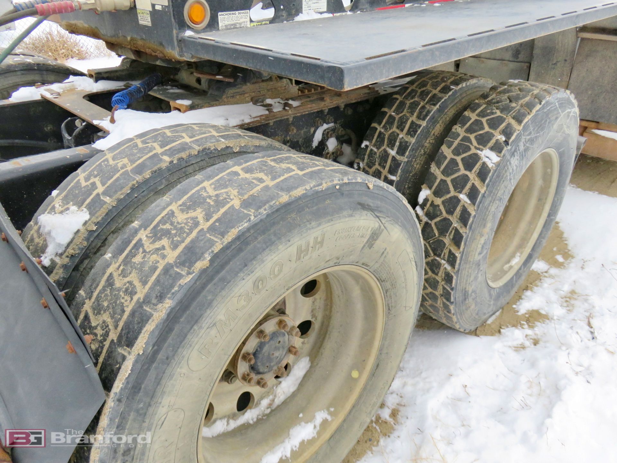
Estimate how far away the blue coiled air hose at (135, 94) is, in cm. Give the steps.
Endpoints: (109, 119), (161, 75)
True size ≈ 31.6 cm
Size in pixels = √((161 − 109)² + (119 − 75)²) = 68 px
Focal length ≈ 460 px
Distance from the camera = focal length × true size / size in pixels = 460 × 31.6 / 68 = 213.8 cm
